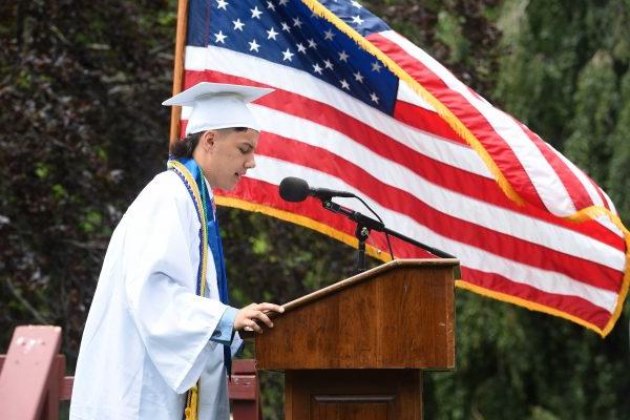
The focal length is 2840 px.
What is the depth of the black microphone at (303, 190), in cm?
957.8
